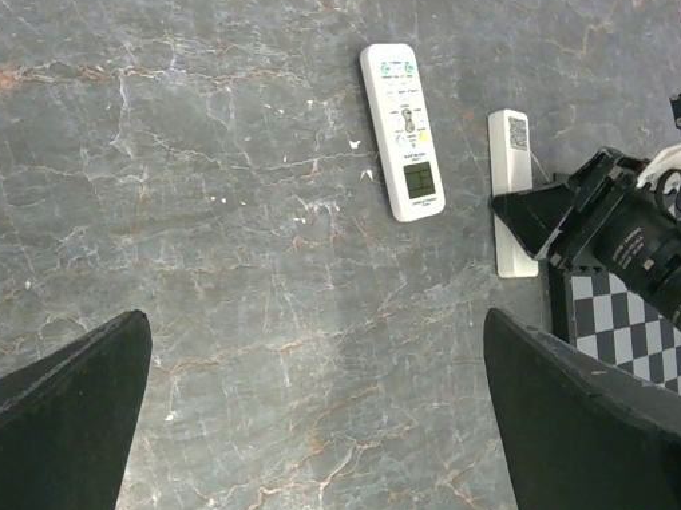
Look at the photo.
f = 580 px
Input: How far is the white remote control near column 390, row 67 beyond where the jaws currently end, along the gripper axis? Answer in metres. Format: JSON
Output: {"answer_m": 0.292}
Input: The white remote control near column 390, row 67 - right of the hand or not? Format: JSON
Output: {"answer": true}
